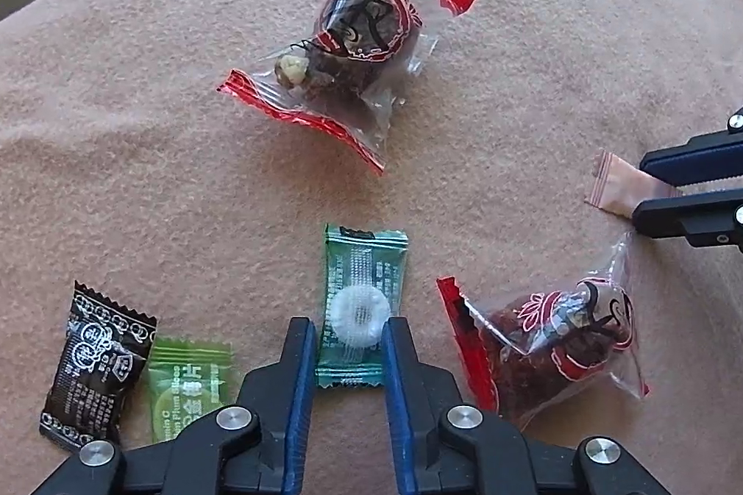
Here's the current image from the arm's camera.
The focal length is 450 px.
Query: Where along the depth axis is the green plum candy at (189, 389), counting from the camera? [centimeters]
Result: 11
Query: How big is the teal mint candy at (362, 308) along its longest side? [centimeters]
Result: 4
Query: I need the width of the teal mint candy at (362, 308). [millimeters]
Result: 22
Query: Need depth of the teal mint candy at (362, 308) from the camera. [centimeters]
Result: 13
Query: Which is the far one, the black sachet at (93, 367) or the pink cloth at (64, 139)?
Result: pink cloth
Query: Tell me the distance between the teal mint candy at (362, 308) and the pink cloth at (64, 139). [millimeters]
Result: 111
